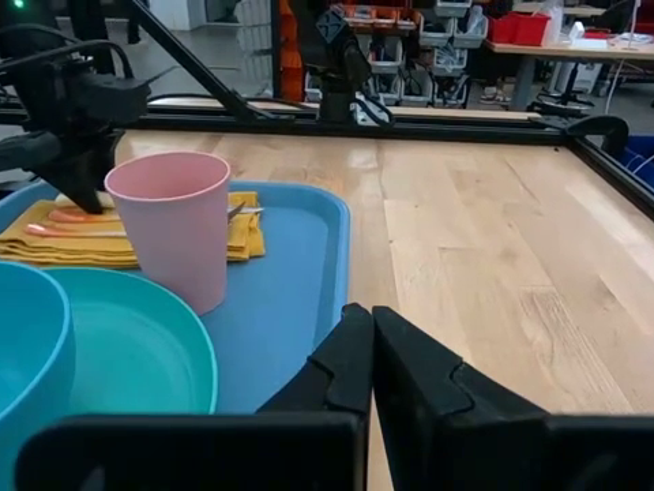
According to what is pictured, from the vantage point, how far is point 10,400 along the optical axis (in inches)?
10.09

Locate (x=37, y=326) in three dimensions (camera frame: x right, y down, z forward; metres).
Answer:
(-0.168, 0.047, 0.253)

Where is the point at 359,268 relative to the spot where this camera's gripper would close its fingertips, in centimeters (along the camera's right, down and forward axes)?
(2.0, 0.2, 30.4)

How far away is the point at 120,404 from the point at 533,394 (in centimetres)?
26.7

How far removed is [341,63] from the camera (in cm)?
64.2

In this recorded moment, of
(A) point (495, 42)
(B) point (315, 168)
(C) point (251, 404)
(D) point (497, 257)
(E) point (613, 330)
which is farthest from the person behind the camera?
(A) point (495, 42)

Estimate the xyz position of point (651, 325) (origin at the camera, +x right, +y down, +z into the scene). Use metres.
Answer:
(0.264, 0.065, 0.357)

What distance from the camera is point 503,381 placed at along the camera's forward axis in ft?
1.00

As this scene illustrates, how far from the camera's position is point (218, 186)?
29.7 centimetres

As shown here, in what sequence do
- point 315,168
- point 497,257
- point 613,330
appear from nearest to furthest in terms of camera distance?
point 613,330 < point 497,257 < point 315,168

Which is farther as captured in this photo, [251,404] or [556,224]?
[556,224]

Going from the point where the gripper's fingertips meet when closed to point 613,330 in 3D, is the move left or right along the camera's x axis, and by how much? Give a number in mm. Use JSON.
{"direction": "right", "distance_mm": 218}

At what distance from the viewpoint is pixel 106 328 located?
0.32 metres

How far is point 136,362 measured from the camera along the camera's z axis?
29.4 centimetres

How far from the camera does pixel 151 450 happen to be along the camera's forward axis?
0.04 metres

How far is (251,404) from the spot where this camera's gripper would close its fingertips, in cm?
20.1

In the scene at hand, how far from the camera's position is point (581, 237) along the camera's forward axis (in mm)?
468

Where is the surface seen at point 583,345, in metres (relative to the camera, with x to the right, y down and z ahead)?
(0.197, 0.077, 0.337)

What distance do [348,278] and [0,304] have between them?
10.08 inches

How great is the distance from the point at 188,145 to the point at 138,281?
15.12 inches

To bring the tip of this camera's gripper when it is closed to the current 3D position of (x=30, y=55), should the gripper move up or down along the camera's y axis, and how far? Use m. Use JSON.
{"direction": "up", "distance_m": 0.182}

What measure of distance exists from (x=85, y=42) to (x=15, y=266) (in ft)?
0.83

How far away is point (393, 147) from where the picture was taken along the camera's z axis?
673 mm

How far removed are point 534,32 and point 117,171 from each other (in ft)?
7.59

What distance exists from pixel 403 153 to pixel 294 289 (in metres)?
0.35

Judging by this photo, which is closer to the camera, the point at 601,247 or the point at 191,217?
the point at 191,217

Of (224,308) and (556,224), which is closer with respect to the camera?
(224,308)
